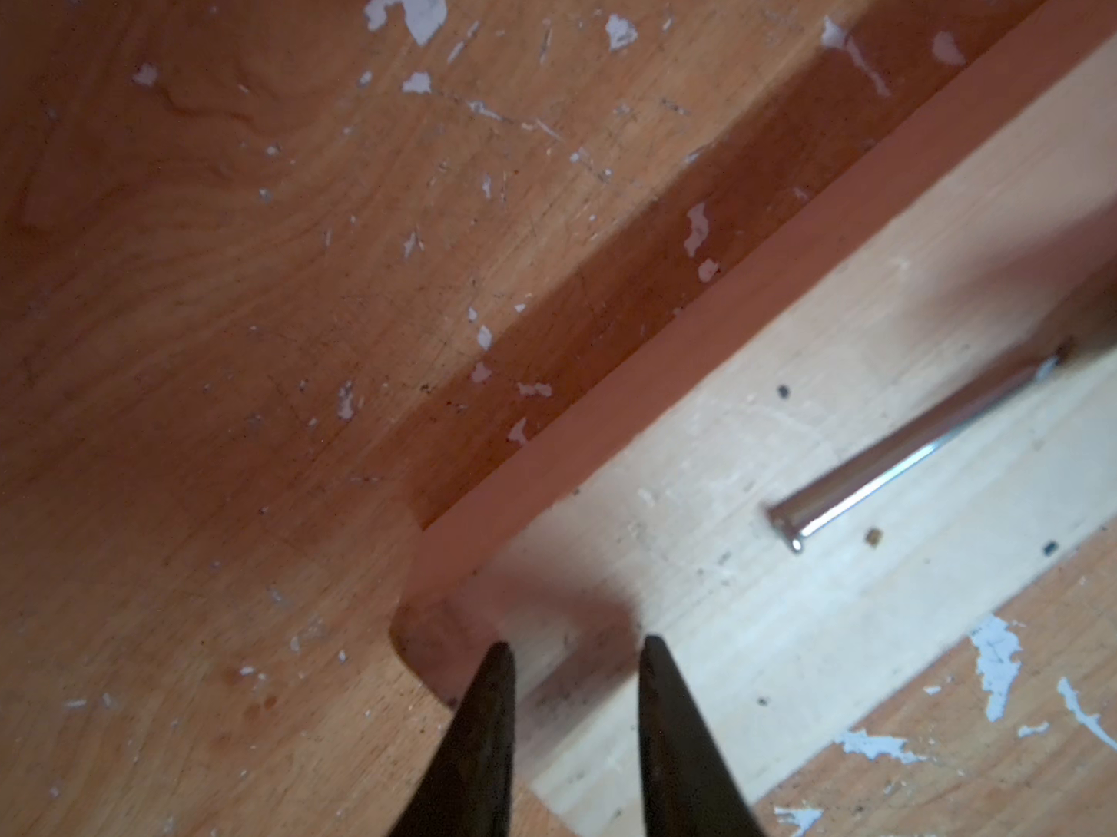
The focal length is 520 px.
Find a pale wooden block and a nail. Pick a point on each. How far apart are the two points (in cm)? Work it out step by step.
Pale wooden block: at (828, 645), depth ≈ 10.2 cm
Nail: at (922, 444), depth ≈ 9.4 cm
Difference across the image ≈ 4.0 cm
Depth difference = 10.2 - 9.4 = 0.8 cm
Distance = √(difference across the image² + depth difference²) = √(4.0² + 0.8²) = 4.1 cm
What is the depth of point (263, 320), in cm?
11.8
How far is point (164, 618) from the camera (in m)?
0.128
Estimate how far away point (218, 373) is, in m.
0.119
